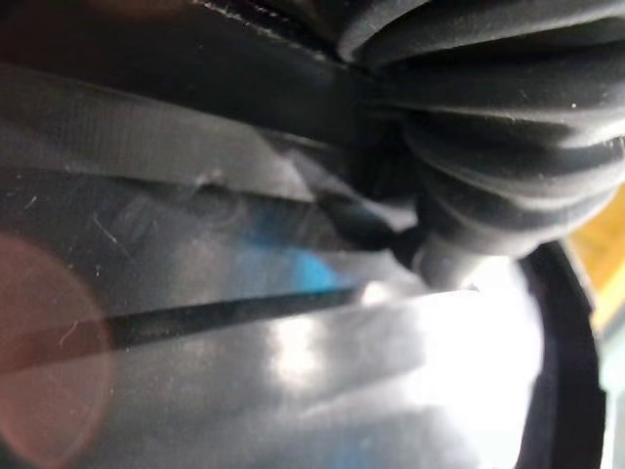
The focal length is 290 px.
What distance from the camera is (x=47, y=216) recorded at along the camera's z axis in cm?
5.7

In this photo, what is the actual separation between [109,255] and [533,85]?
8.2 centimetres

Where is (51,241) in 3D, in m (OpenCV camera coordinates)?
(-0.053, -0.001, 0.057)

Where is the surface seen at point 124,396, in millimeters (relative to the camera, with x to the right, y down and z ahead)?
(-41, 31, 61)

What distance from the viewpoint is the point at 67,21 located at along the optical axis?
0.175 ft

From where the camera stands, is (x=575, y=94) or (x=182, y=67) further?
(x=182, y=67)

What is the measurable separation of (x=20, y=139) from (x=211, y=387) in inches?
2.50

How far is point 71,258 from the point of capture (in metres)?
0.059

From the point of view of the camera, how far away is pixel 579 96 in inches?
1.65

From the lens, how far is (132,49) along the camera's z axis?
2.35 inches

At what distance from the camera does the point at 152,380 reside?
0.064 m

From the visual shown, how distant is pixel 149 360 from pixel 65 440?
0.061 ft

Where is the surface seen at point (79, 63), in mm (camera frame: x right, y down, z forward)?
(-47, -35, 57)

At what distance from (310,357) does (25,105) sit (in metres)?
0.083

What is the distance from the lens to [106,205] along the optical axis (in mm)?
62

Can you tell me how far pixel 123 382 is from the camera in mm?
61

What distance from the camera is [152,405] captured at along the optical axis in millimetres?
63

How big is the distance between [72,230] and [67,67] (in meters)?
0.031

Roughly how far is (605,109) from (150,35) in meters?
0.081
